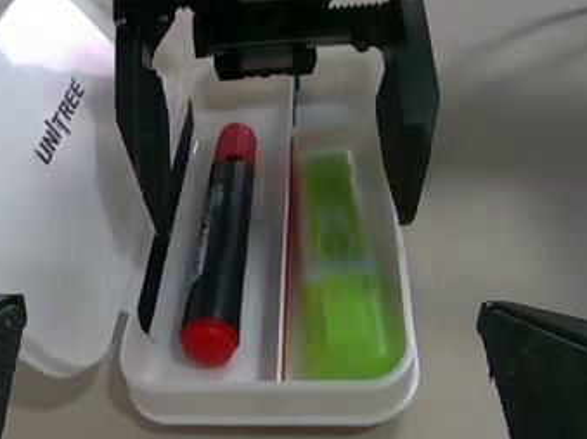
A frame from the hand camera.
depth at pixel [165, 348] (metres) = 0.216
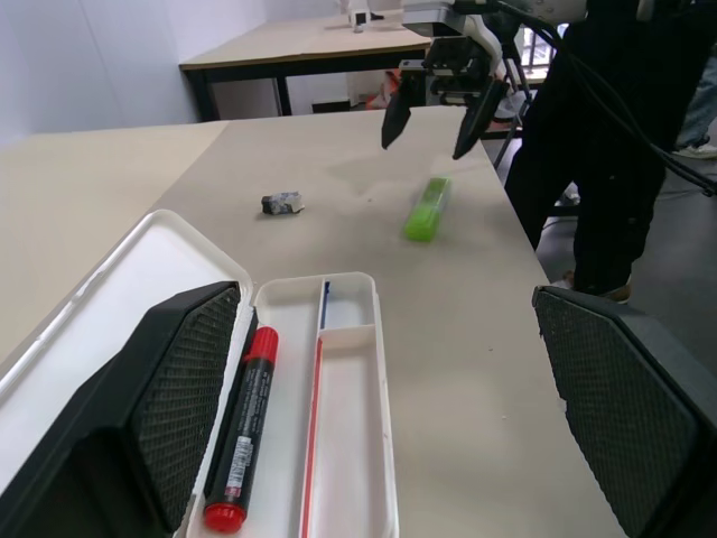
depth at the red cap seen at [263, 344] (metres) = 0.272
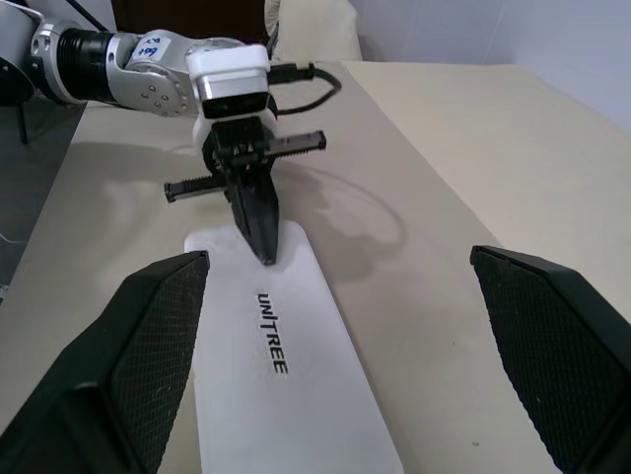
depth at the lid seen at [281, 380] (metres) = 0.222
